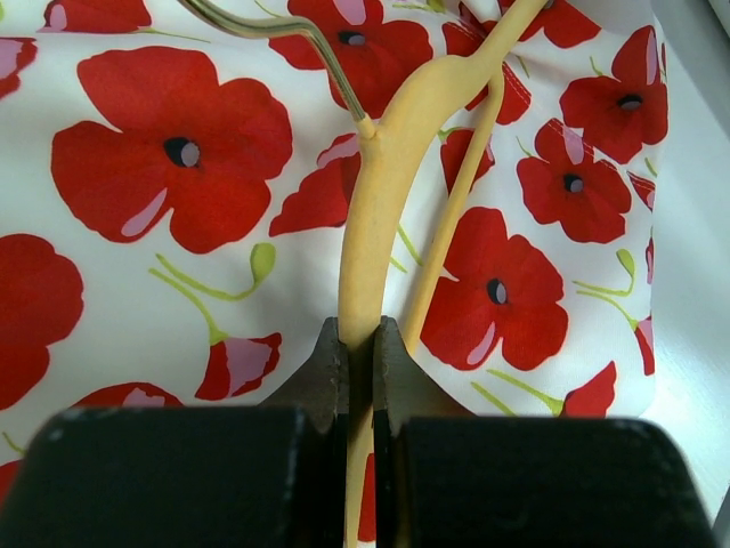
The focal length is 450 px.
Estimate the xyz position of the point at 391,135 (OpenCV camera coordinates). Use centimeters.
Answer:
(0.6, -3.8, 12.1)

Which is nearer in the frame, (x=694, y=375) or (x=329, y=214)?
(x=329, y=214)

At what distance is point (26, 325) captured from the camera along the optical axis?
0.442 ft

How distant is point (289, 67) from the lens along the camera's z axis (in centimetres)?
15.0

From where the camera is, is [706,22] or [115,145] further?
[706,22]

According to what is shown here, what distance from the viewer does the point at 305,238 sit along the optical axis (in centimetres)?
14.9

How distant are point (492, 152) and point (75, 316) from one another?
6.53 inches

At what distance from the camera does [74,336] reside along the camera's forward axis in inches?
5.54

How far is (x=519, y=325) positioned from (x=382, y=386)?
0.358 feet

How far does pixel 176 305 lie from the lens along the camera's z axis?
0.503 ft

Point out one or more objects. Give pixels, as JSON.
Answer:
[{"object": "hanger", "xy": [375, 207]}]

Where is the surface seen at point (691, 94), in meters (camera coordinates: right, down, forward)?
(0.195, -0.110, 0.266)

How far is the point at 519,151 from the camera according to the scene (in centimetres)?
19.1

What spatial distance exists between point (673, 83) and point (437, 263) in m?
0.210

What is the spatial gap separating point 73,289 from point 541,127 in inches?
7.63

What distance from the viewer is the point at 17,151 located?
0.119m

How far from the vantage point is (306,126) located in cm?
15.0

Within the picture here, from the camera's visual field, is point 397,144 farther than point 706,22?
No
